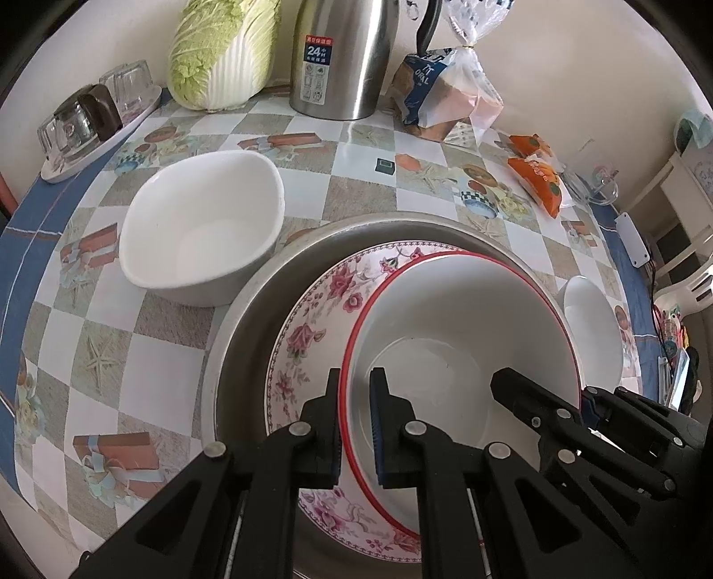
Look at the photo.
Which is closer: the deep white bowl seen at (200, 226), the wide metal basin seen at (249, 321)? Answer: wide metal basin
Distance between the pink floral plate seen at (312, 321) and the deep white bowl seen at (200, 226) please
Measure in inches. Just the number. Answer: 5.9
Judging by depth only, is point (340, 444) nearer to the viewer than the pink floral plate seen at (312, 321)? Reply YES or NO. Answer: YES.
Okay, how far behind point (556, 456) does point (492, 348) sit (inches)? Just the number. Answer: 3.2
what depth is the red-rimmed white bowl seen at (459, 338) at
Measure in inches. Just the number. Answer: 5.8
What's nearer the camera in this picture, point (368, 128) or point (302, 255)? Answer: point (302, 255)
Say whether point (161, 329) sits closer to the lens than point (386, 81) does. Reply YES or NO. Answer: YES.
Find the distance between the wide metal basin seen at (249, 321) and point (386, 81). Measure in inches. Just the number. Answer: 17.0
